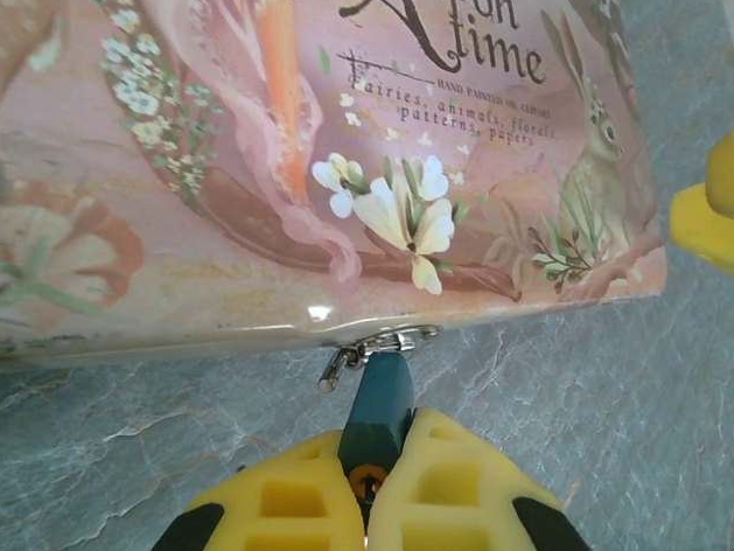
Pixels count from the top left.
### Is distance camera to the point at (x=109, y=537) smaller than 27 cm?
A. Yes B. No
A.

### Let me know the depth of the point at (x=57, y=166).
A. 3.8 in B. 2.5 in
B.

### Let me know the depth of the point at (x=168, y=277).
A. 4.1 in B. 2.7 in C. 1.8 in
B.

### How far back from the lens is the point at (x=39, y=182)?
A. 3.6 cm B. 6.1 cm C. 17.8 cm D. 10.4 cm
B.

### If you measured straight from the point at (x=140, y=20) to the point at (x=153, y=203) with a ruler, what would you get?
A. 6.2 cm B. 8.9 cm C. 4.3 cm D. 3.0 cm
D.

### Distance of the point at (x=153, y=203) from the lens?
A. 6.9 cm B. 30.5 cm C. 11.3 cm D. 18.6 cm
A.

